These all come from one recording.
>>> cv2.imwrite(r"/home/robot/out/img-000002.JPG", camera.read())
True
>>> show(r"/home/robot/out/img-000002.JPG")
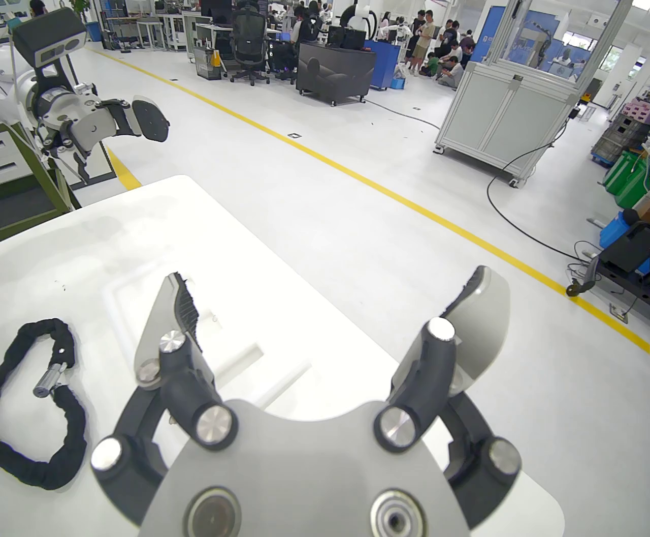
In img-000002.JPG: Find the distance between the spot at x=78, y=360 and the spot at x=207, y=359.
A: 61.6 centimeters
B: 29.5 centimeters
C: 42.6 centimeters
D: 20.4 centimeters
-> D
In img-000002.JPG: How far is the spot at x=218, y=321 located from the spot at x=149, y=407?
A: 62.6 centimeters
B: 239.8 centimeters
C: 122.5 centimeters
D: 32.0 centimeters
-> D
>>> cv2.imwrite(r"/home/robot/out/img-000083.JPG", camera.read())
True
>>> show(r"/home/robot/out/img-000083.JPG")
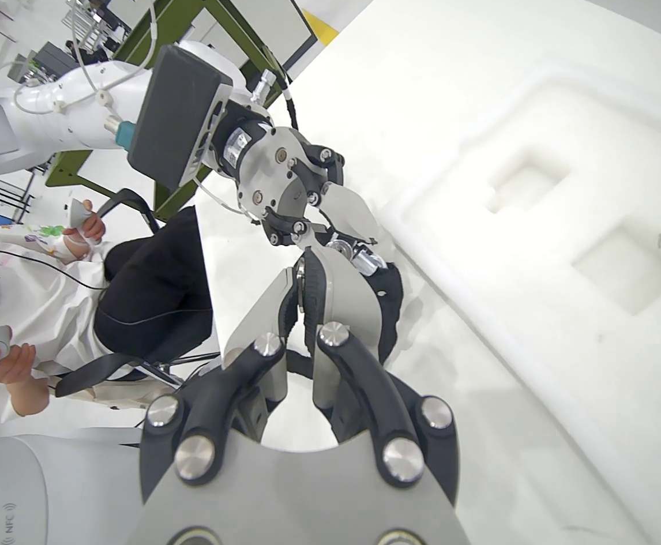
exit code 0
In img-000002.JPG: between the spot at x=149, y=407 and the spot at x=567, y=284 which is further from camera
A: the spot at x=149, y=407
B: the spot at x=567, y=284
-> B
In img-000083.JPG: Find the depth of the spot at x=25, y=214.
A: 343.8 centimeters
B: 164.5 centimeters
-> A
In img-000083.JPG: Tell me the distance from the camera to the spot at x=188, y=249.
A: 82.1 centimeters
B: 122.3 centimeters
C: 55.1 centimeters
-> C
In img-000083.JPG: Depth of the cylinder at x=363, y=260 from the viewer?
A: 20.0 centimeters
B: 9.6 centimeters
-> A
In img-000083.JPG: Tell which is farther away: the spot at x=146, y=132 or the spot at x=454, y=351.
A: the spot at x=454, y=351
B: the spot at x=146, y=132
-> A
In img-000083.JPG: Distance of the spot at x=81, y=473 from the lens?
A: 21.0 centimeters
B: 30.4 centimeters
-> B
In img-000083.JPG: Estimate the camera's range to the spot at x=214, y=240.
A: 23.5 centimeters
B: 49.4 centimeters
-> B
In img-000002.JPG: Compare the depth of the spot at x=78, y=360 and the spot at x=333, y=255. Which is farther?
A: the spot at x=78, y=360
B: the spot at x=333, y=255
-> B
